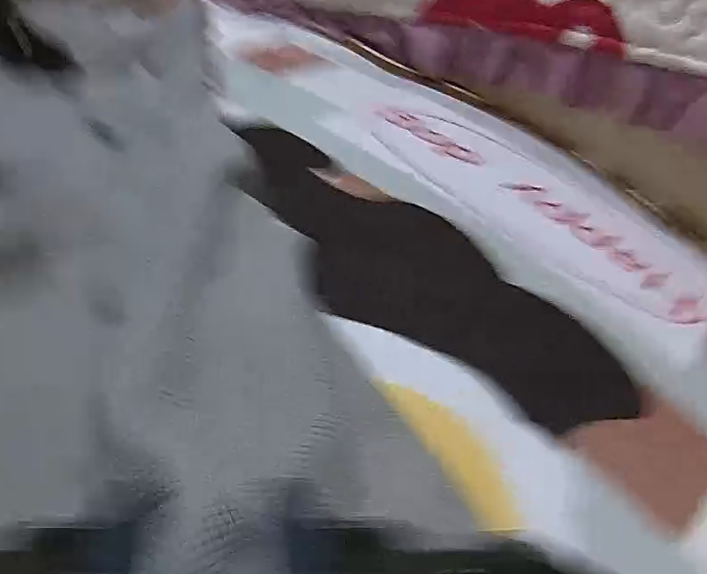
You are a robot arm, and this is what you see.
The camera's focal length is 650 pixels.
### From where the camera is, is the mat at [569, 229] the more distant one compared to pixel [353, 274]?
yes

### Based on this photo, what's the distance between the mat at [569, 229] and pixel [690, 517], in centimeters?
Roughly 20.1 centimeters in a straight line.

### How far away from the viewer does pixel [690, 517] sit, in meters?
It's about 0.250 meters away.

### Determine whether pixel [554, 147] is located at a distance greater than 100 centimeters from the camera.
no

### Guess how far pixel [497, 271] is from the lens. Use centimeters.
It's 35.5 centimeters away.

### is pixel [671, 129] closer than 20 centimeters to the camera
no

